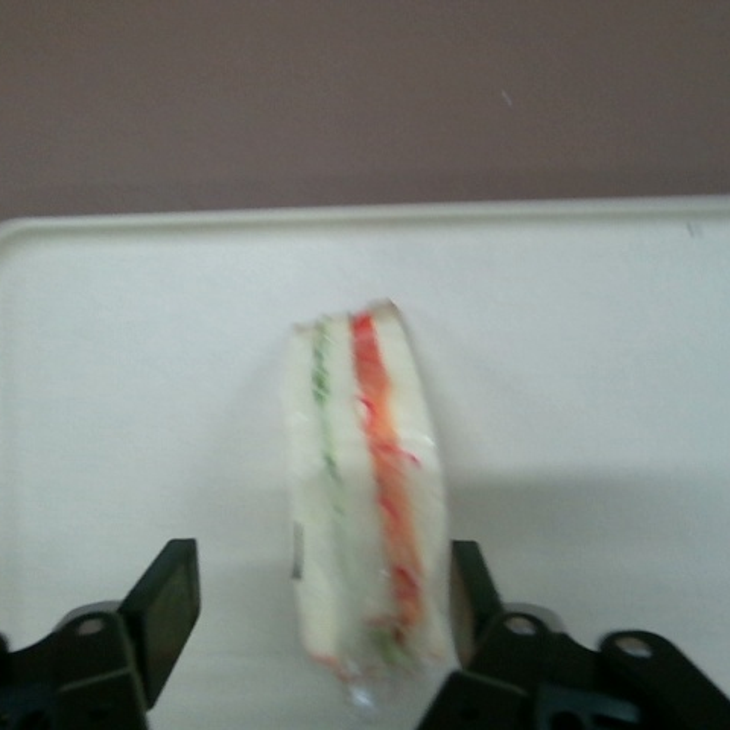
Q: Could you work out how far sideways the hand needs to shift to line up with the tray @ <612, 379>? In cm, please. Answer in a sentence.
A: The lateral move that lines the hand up with the tray @ <612, 379> is 12 cm right.
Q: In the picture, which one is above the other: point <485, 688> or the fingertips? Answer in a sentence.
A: The fingertips appear above point <485, 688> in the picture.
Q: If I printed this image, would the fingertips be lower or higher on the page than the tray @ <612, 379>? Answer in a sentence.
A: In the image, the fingertips appear lower than the tray @ <612, 379>.
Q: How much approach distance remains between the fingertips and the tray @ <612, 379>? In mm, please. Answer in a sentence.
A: The remaining forward travel before the fingers are even with the tray @ <612, 379> is 97 mm.
